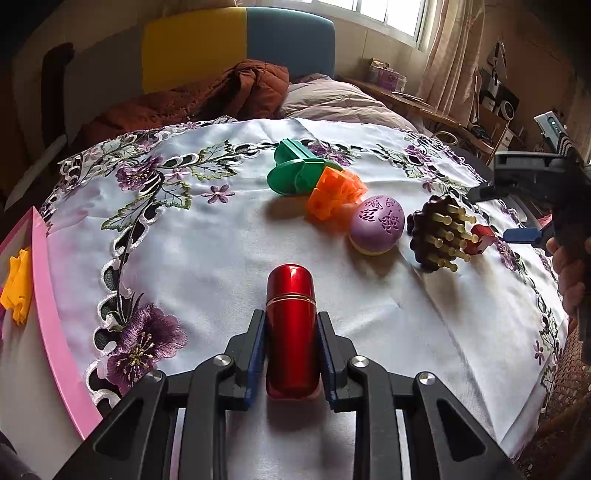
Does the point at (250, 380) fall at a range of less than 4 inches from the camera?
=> yes
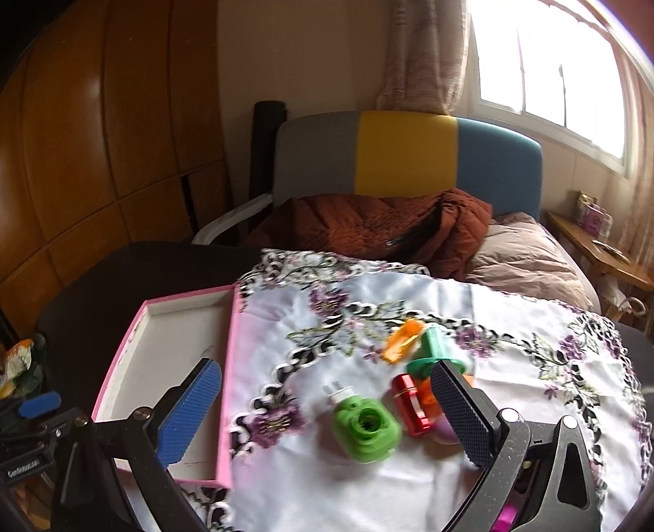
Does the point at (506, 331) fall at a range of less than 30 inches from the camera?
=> yes
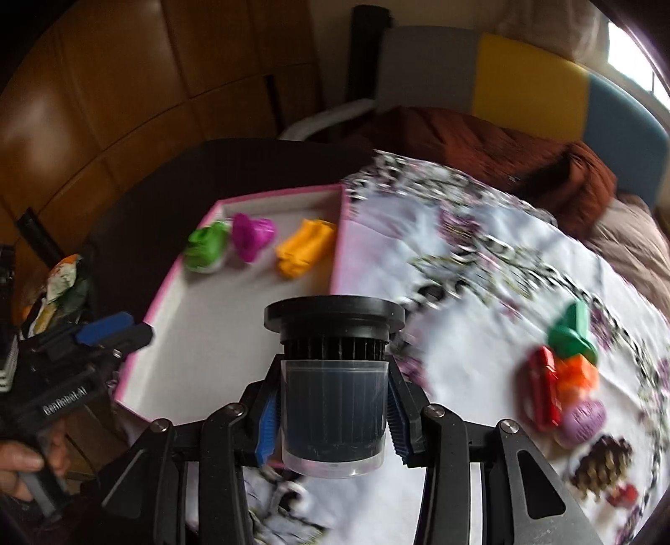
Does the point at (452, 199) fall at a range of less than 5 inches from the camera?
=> no
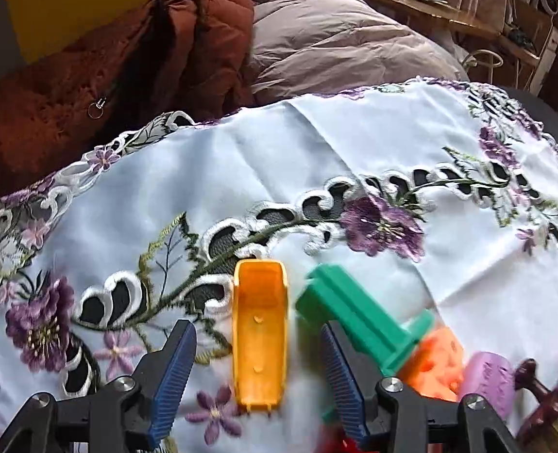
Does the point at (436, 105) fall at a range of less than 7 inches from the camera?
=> no
